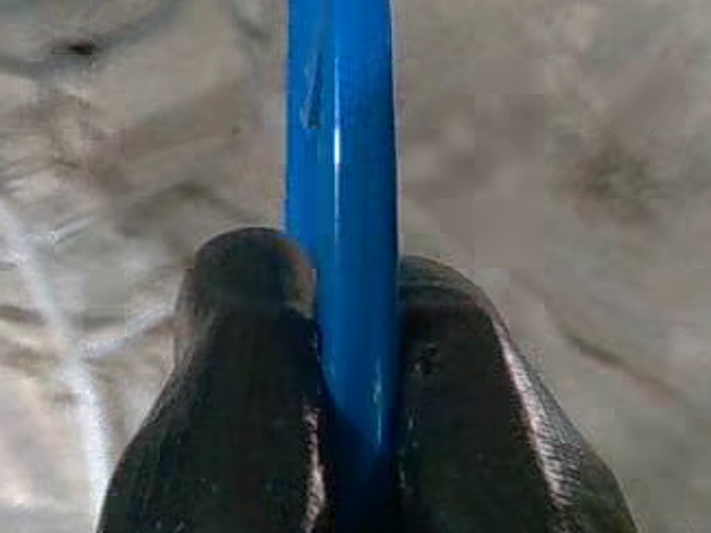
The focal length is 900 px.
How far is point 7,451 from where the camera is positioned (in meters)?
0.998

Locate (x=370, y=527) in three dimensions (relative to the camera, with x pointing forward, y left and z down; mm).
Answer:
(66, -1, 19)

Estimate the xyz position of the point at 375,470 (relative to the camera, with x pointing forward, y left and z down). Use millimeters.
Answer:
(67, -1, 15)

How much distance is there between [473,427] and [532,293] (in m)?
1.073

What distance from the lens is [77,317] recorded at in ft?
3.770

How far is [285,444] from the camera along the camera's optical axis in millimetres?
63

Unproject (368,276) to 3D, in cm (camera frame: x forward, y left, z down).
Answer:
(7.1, -0.1, 0.1)

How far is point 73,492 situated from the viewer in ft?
3.138

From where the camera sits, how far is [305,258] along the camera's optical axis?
8.2 centimetres

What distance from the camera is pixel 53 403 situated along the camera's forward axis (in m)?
1.044

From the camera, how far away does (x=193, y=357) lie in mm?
70

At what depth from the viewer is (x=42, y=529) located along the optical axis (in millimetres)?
924

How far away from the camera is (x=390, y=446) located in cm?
6.8
